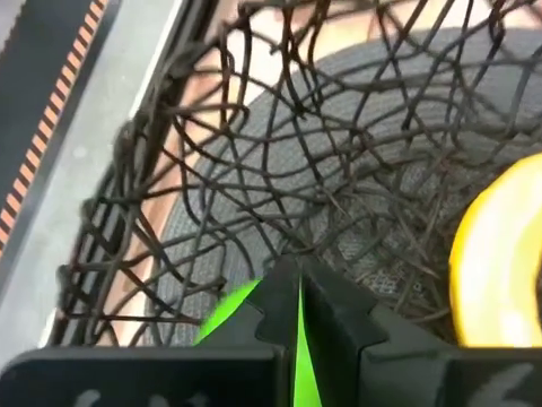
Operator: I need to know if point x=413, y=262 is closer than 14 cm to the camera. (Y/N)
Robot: N
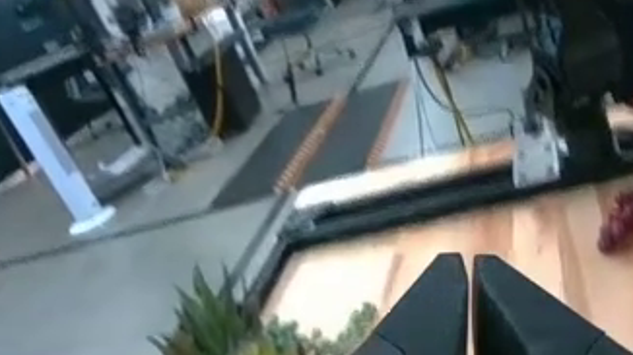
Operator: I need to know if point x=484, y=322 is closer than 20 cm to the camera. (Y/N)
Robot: Y
